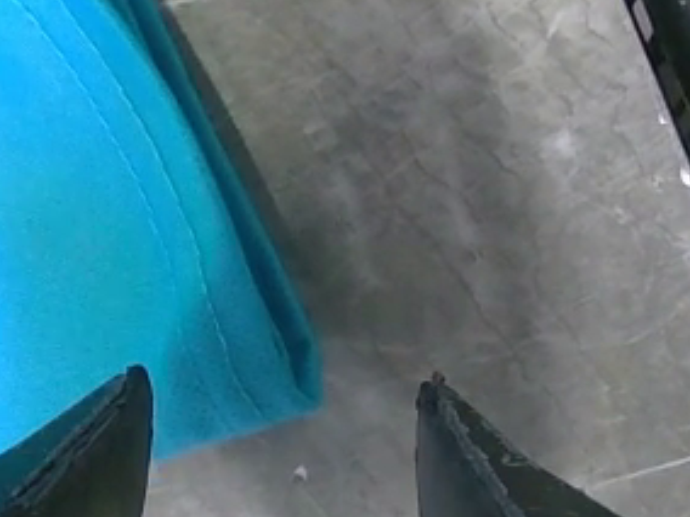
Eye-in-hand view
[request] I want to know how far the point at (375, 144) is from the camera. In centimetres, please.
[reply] approx. 16.1 cm
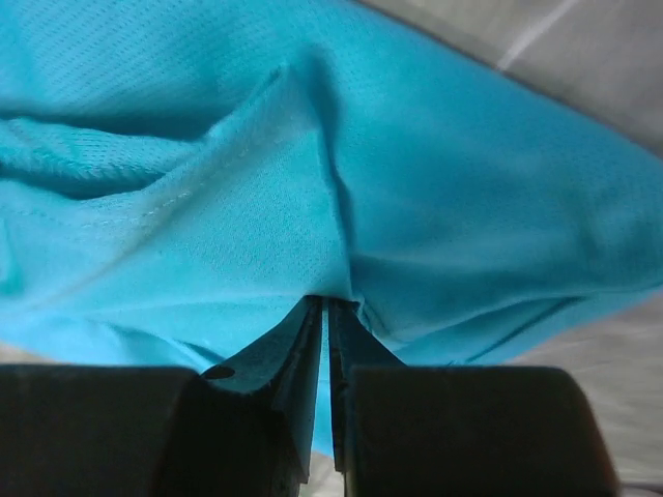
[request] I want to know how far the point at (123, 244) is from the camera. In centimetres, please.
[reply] approx. 13.5 cm
